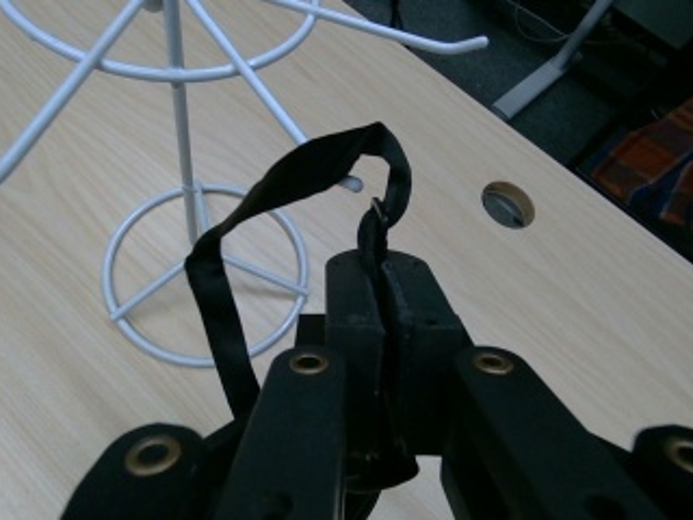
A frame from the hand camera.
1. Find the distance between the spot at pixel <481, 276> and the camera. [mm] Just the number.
369
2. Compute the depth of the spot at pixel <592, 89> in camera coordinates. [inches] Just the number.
58.1
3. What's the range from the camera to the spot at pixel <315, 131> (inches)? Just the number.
15.8
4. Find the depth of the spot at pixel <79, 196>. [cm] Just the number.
32.6
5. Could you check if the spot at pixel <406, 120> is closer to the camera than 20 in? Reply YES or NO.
YES
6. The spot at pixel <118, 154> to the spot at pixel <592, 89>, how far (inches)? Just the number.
60.3
